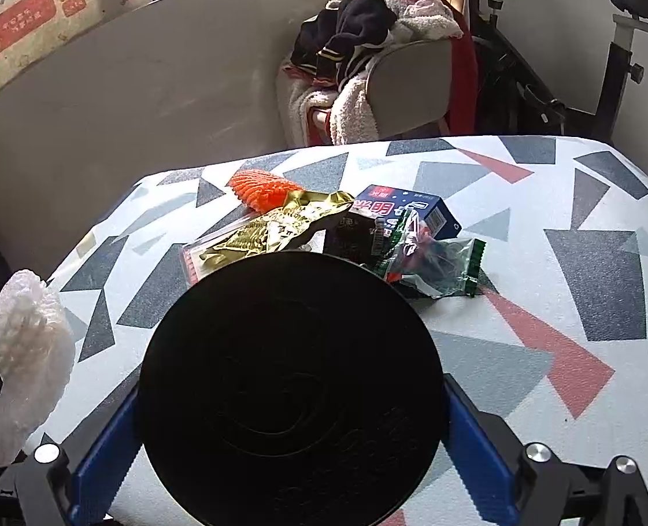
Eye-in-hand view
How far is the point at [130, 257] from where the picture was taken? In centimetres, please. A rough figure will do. 46
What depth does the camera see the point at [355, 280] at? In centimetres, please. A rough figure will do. 11
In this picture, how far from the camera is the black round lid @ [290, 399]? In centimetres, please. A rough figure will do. 10
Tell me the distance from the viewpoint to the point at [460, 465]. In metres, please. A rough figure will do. 0.09
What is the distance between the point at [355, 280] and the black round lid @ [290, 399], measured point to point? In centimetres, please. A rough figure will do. 4
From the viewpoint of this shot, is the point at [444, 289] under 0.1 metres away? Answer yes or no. no
